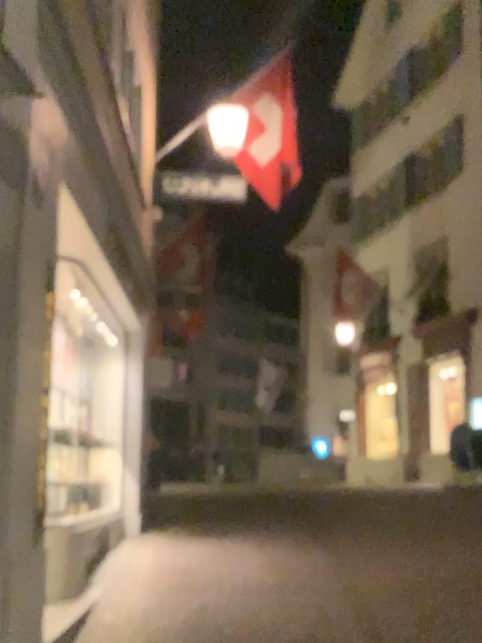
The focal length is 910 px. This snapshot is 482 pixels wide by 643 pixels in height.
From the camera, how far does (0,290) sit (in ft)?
12.5

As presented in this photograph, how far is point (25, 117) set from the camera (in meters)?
3.99

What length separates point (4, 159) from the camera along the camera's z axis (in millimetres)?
3841

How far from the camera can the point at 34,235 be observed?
166 inches

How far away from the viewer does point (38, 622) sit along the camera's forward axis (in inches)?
172

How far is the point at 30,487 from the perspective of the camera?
4225 mm

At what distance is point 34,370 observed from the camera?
429 centimetres

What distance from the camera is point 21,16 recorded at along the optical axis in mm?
3880
